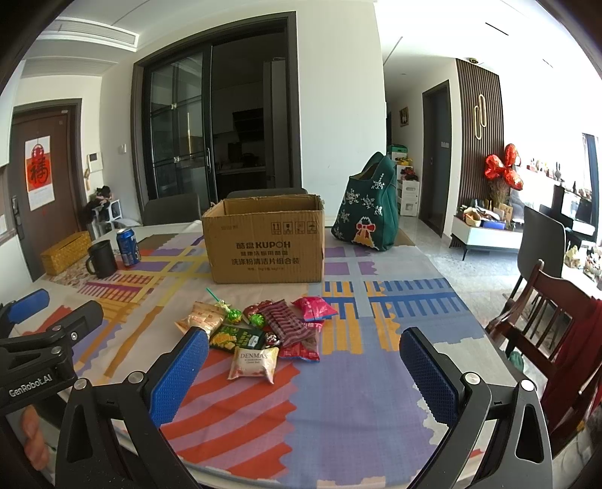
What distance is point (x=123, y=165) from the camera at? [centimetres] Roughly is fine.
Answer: Approximately 158cm
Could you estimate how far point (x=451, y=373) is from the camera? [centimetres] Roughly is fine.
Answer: Approximately 6cm
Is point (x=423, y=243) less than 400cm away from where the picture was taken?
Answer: Yep
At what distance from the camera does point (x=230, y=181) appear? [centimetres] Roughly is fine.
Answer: Approximately 352cm
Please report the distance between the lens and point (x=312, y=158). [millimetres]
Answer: Approximately 1500mm
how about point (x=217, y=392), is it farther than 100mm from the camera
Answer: Yep
